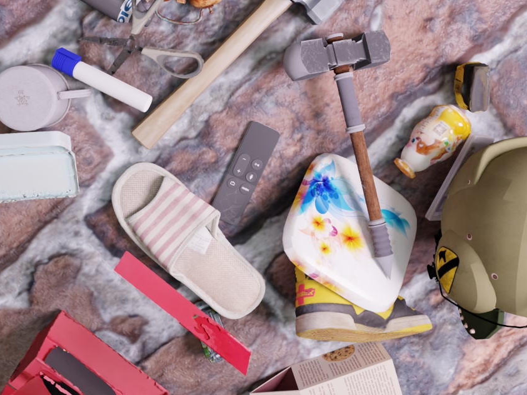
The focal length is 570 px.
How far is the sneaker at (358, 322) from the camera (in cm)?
81.1
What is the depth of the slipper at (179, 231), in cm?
77.8
